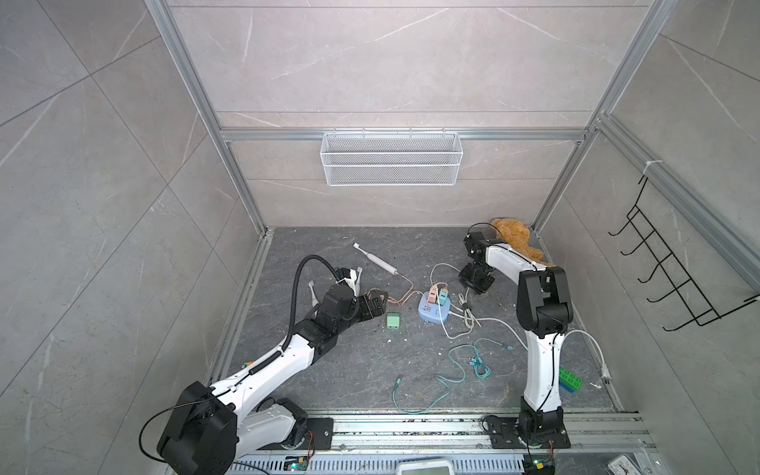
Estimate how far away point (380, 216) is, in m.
1.225
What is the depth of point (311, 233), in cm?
121.8
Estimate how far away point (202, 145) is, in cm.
87.6
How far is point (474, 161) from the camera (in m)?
1.031
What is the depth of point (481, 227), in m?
1.240
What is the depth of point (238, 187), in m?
1.066
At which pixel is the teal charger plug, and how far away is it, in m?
(443, 293), 0.936 m
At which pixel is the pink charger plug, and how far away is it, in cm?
(432, 294), 93.6 cm
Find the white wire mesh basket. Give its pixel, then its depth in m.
(409, 163), 0.900 m
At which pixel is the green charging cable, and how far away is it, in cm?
(497, 342), 91.3 cm
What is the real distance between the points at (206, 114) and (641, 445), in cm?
150.5
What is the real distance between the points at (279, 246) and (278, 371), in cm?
75.6
